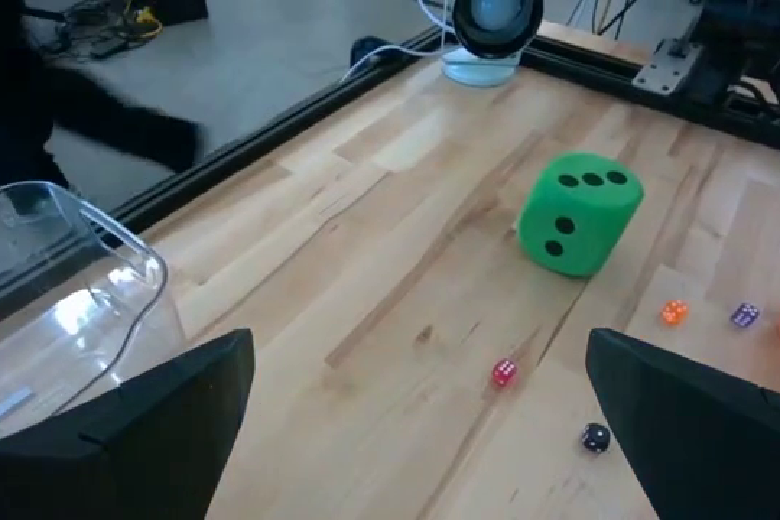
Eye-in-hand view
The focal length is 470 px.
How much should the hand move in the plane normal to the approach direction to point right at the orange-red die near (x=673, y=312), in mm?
230 right; 113 down
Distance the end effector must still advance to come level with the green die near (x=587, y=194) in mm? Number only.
270
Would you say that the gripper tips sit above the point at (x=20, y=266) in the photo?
no
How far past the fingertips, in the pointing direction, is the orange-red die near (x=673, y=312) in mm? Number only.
250
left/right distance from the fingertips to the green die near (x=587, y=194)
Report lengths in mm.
152 right
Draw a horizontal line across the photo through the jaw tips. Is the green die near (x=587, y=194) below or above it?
above
